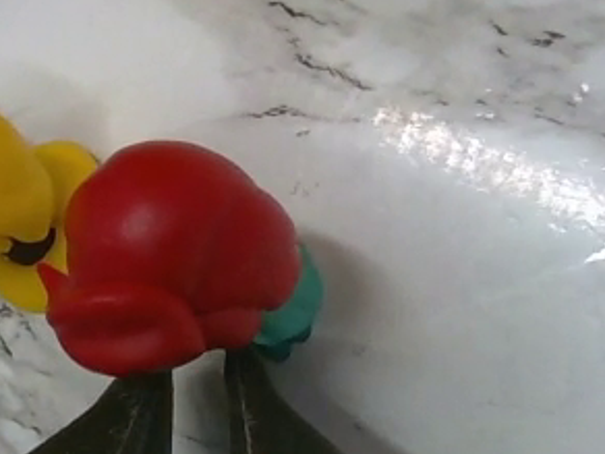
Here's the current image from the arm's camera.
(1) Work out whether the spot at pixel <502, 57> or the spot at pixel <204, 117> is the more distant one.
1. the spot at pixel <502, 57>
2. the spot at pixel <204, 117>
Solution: 2. the spot at pixel <204, 117>
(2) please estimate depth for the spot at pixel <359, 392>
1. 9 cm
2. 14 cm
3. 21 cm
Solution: 2. 14 cm
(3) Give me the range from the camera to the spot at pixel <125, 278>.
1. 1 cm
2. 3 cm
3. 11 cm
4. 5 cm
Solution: 3. 11 cm
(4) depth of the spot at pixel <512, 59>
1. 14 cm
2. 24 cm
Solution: 1. 14 cm
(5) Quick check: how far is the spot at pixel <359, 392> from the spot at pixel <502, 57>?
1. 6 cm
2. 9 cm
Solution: 1. 6 cm
